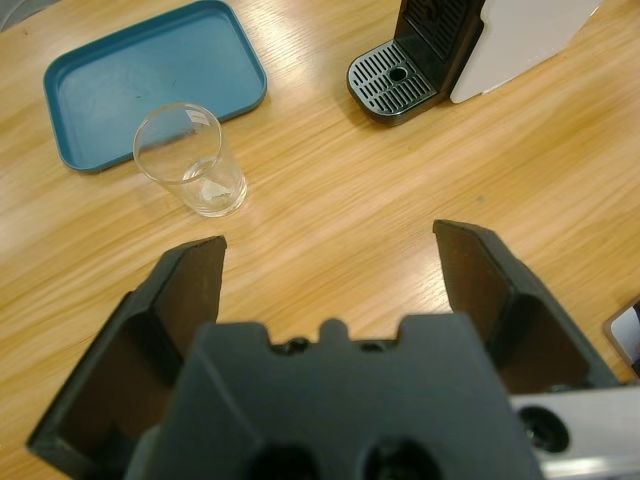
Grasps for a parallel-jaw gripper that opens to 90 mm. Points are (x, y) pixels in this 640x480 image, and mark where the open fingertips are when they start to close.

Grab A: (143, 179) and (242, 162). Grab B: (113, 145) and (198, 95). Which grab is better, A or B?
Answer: A

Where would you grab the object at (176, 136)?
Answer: [[144, 184], [227, 125]]

